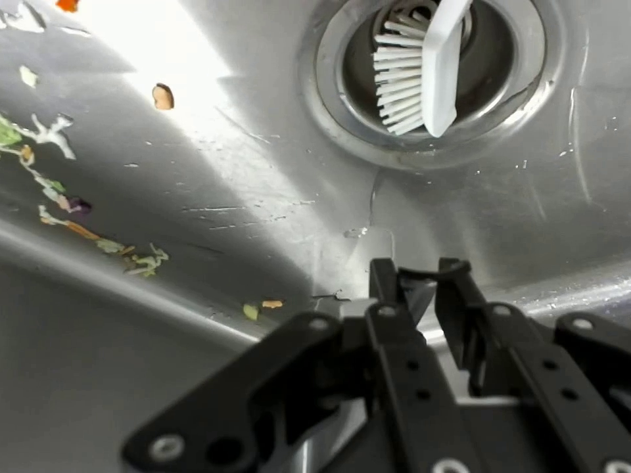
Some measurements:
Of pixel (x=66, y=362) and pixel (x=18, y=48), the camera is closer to pixel (x=18, y=48).
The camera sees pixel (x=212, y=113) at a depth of 27.1 centimeters.
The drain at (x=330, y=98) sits 25.8 centimeters from the camera.
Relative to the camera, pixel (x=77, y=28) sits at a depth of 23.2 centimeters.
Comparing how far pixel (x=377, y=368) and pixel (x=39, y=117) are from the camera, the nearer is pixel (x=377, y=368).
